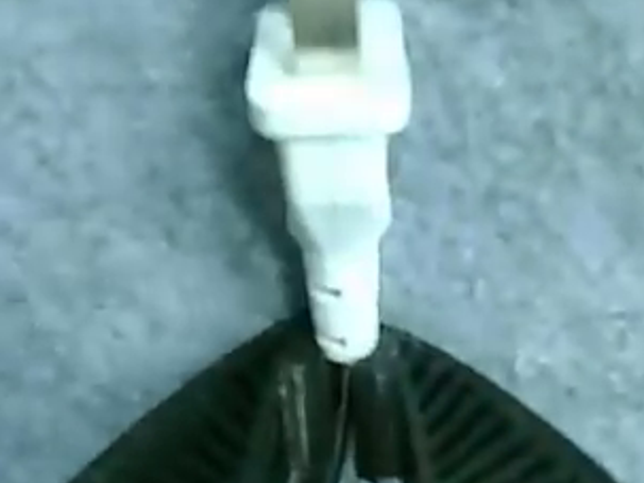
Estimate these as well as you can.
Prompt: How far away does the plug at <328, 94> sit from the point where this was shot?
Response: Estimated at 8.5 centimetres.

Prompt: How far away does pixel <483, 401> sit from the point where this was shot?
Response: Estimated at 10.4 centimetres.

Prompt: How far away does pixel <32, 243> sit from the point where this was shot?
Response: Estimated at 11.2 centimetres.

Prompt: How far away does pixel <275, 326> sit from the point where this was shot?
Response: Estimated at 11.5 centimetres.

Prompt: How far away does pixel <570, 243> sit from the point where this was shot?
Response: Estimated at 11.0 centimetres.

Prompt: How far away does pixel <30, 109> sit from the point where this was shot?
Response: Estimated at 10.5 centimetres.

